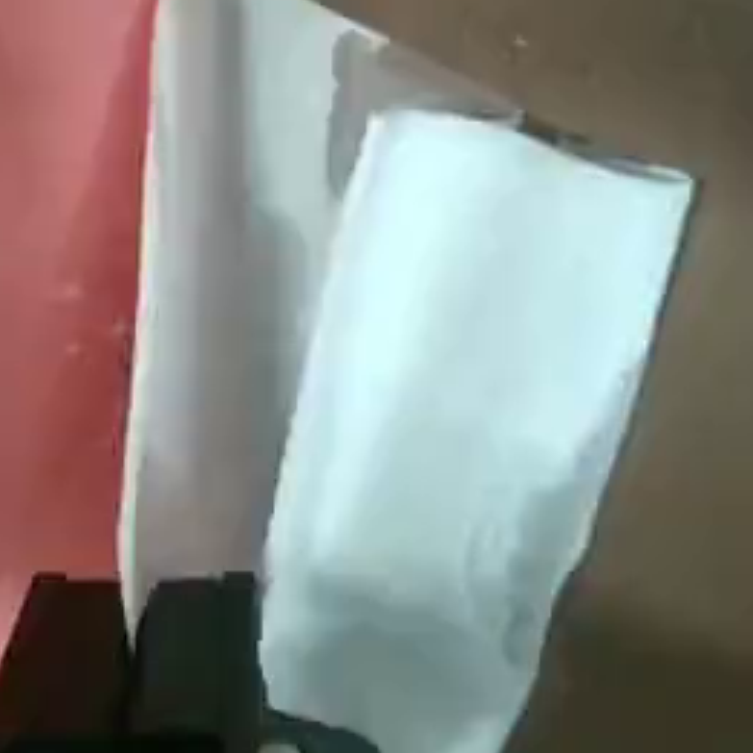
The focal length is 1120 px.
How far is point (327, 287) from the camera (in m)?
0.156
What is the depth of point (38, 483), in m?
0.165
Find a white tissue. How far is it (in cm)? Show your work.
Pixel: (399, 292)
Edge pixels: (139, 303), (607, 467)
Size in the image = √((607 − 139)² + (467 − 303)²) = 496 px
Real size ≈ 6.8 cm
Depth = focal length × real size ÷ size in the image = 1120 × 6.8 ÷ 496 = 15.4 cm
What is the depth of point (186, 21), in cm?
15.2
